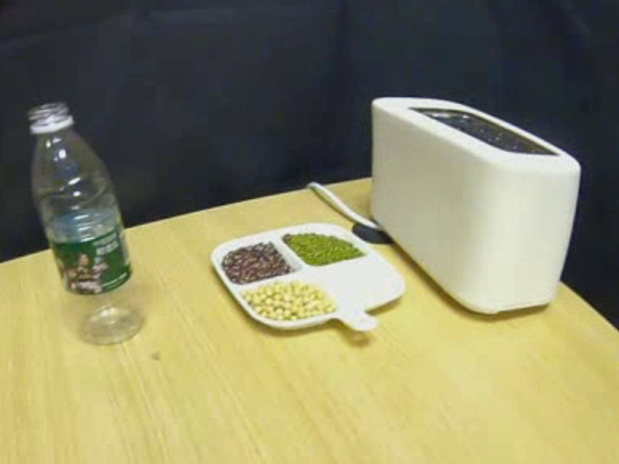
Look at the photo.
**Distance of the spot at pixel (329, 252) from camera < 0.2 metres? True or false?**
false

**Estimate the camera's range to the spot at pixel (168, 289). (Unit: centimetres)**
48.6 centimetres

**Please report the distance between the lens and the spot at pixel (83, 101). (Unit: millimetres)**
573 millimetres

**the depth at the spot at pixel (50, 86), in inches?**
21.4 inches

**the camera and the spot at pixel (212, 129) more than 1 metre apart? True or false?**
false

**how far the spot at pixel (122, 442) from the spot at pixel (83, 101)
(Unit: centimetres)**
46.4 centimetres

